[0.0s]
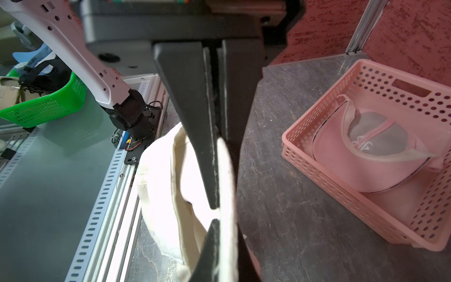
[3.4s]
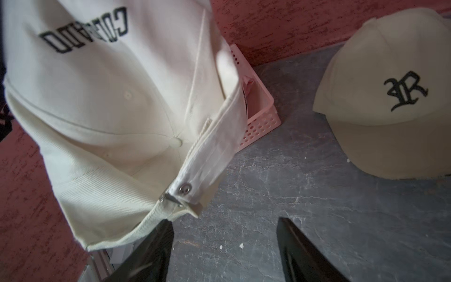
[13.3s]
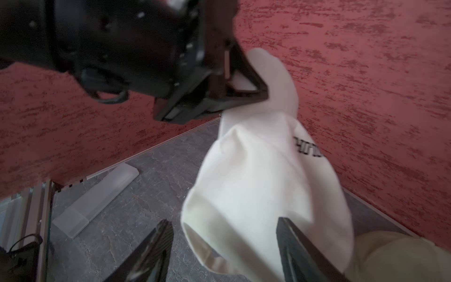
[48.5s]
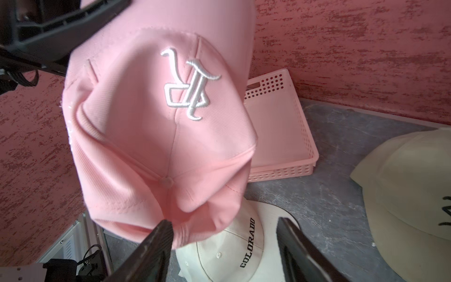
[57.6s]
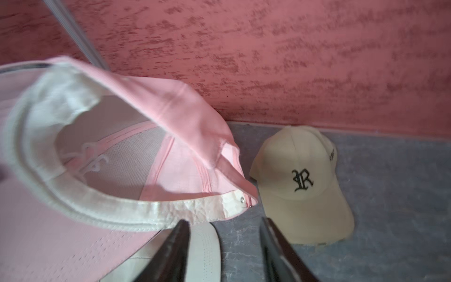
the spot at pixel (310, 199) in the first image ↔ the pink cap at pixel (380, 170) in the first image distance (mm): 142
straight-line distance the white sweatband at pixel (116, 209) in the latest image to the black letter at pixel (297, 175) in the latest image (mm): 310
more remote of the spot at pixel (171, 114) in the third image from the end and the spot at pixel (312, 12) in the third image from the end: spot at pixel (312, 12) in the third image from the end
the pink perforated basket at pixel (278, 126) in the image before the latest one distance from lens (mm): 491
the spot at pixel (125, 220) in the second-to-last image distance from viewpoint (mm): 123
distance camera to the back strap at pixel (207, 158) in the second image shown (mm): 102
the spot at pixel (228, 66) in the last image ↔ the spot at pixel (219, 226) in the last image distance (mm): 406
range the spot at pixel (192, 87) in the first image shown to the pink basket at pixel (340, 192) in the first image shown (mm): 341
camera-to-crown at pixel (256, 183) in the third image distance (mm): 118
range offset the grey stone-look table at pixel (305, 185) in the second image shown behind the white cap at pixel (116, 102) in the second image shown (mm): 142
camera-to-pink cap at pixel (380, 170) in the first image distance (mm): 310
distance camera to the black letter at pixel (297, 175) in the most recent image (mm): 325
